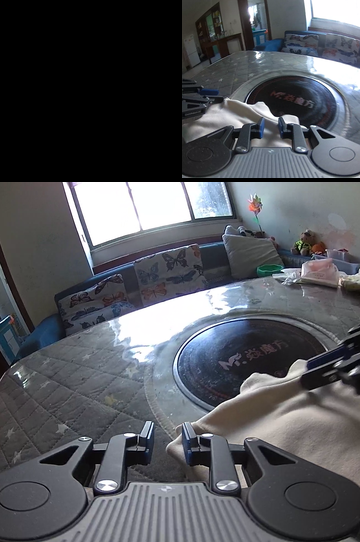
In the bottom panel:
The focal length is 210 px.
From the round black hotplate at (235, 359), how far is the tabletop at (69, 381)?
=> ~10.9 inches
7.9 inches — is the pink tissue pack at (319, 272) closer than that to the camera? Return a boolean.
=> false
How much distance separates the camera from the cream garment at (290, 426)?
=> ~5.8 inches
